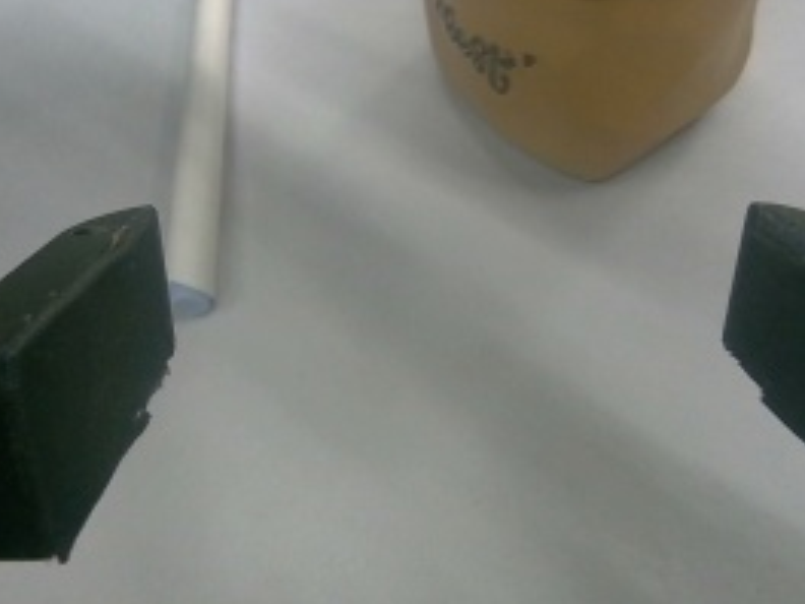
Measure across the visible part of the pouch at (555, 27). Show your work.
Physical size ~ 7.4 cm
Edges: (431, 27), (751, 27)
Size in pixels = 751 - 431 = 320 px
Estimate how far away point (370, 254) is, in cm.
16.8
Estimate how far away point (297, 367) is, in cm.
15.4
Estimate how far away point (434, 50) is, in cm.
18.9
